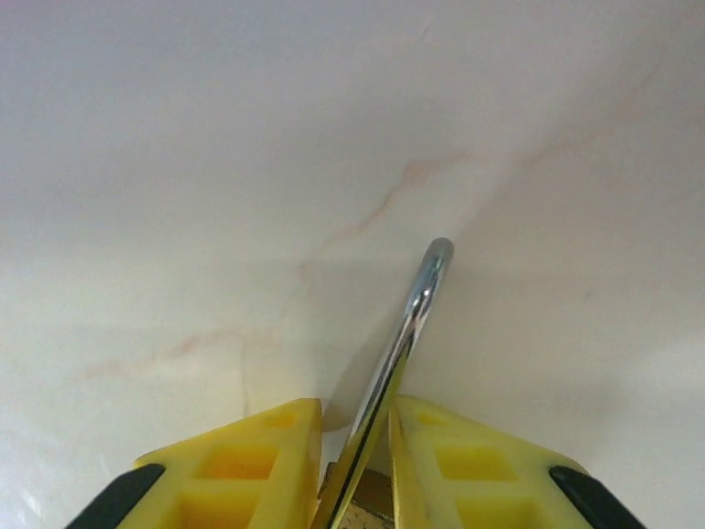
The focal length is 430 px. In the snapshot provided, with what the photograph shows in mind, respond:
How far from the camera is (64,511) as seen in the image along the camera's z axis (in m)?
0.105

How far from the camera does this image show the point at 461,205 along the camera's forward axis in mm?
83

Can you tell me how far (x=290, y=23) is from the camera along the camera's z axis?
0.251 ft

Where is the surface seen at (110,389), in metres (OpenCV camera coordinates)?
(-0.054, 0.028, 0.096)

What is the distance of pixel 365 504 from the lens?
9.0 centimetres

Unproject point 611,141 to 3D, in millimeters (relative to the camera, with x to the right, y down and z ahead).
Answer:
(48, -22, 78)

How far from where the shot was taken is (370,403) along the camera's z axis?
93mm

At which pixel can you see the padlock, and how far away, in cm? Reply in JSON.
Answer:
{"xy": [410, 324], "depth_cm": 8.9}

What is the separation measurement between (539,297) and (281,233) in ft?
0.173

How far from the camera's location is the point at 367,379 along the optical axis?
0.303 ft

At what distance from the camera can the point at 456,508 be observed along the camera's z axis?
56 millimetres

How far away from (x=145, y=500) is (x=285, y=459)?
2.0 cm

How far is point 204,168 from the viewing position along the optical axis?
3.29 inches

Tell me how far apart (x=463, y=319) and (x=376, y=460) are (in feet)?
0.122

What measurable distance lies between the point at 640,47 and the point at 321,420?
92mm
